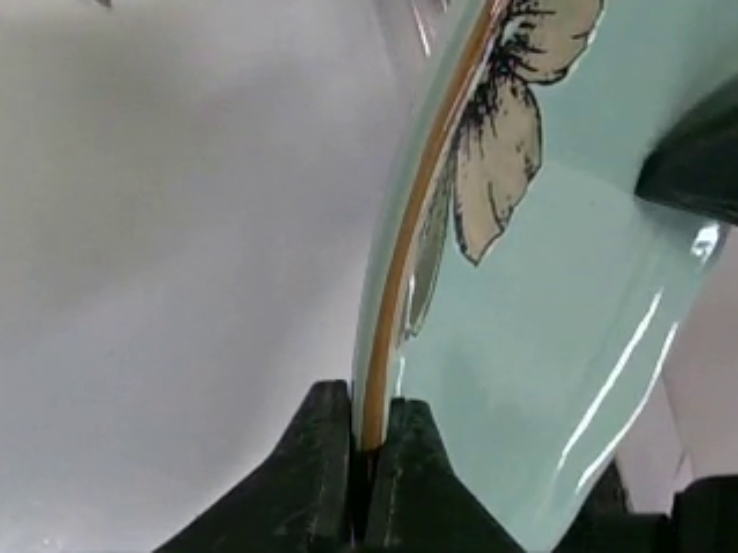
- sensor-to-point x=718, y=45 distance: 21.5 centimeters
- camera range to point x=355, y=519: 11.0 centimeters
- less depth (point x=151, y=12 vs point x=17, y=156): point x=17, y=156
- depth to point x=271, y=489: 9.9 centimeters
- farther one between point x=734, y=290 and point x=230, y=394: point x=734, y=290
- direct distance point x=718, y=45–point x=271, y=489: 16.9 centimeters
